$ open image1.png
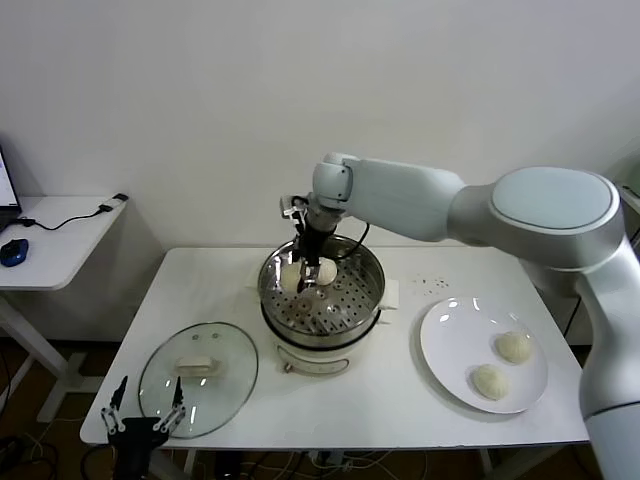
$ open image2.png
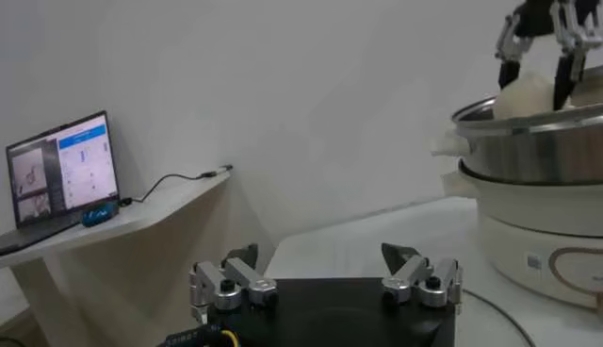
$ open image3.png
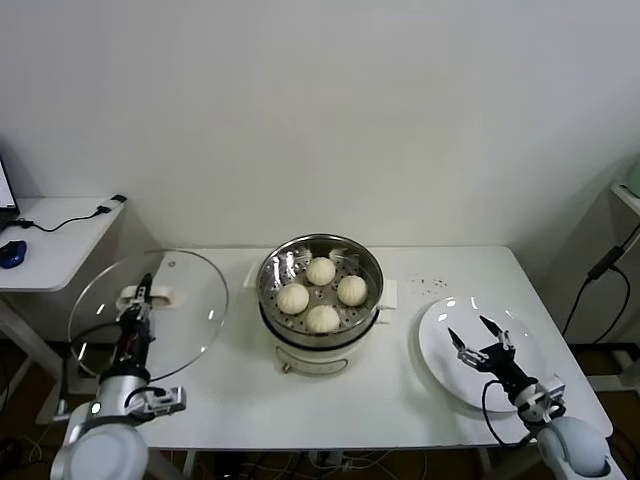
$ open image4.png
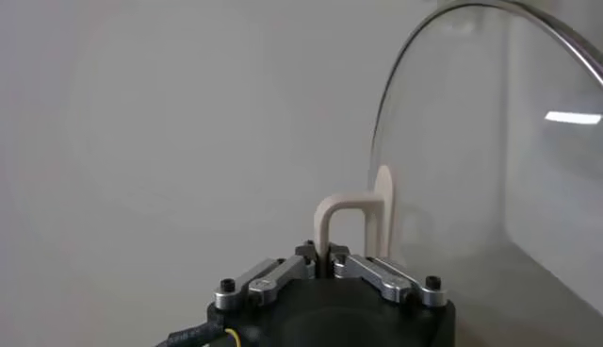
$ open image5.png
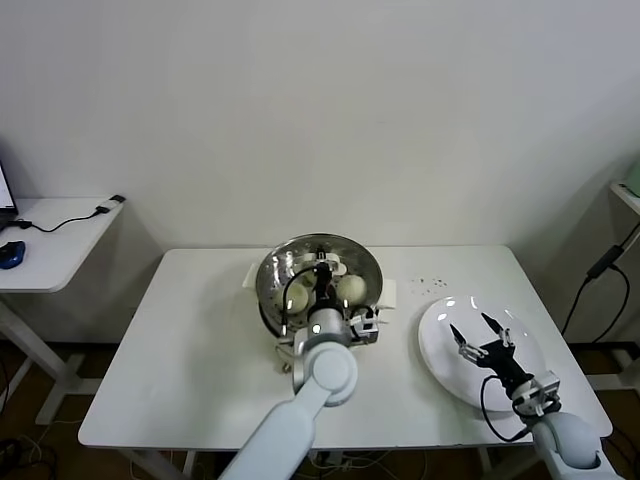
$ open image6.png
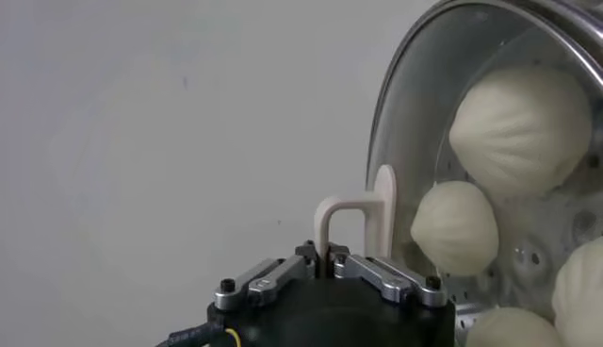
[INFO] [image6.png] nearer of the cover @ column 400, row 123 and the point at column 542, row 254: point at column 542, row 254
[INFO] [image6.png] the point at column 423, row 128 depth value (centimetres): 26.7
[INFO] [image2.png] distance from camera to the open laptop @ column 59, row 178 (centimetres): 82.3
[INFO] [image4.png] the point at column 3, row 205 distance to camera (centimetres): 72.6
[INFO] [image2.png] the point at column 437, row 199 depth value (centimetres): 73.3
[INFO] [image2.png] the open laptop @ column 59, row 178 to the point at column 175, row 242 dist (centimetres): 34.8
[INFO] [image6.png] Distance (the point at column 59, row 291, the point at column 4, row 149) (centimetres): 24.4
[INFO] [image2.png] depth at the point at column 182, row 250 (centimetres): 87.6
